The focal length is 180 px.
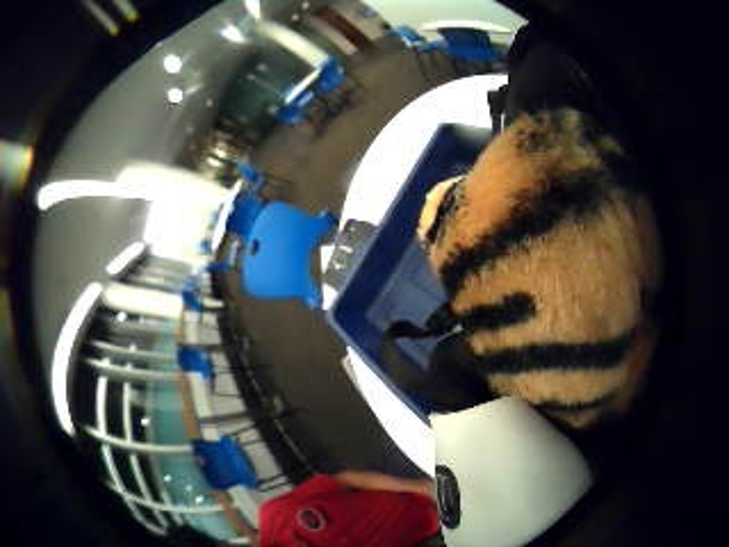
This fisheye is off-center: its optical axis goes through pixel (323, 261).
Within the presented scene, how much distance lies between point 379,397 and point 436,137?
49.9 centimetres

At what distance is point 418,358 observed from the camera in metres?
0.239

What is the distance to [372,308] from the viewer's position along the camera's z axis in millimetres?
328

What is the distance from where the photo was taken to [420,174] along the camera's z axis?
25.4cm

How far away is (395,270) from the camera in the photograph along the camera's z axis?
1.036 ft

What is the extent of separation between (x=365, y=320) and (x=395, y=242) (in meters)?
0.153

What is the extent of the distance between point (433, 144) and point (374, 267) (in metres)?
0.247

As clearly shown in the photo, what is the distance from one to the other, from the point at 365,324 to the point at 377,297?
0.057 m

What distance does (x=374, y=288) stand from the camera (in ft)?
1.032

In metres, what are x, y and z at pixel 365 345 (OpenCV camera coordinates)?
(0.064, 0.129, 0.253)

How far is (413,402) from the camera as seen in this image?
6.55 inches

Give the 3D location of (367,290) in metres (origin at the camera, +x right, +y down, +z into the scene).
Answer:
(0.079, 0.051, 0.309)

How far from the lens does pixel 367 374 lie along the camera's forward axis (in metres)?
0.313

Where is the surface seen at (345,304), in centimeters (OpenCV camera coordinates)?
(3.7, 7.3, 30.0)

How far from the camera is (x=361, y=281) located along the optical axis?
29.5 centimetres

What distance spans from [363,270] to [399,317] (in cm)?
10.9

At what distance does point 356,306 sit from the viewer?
0.313 meters
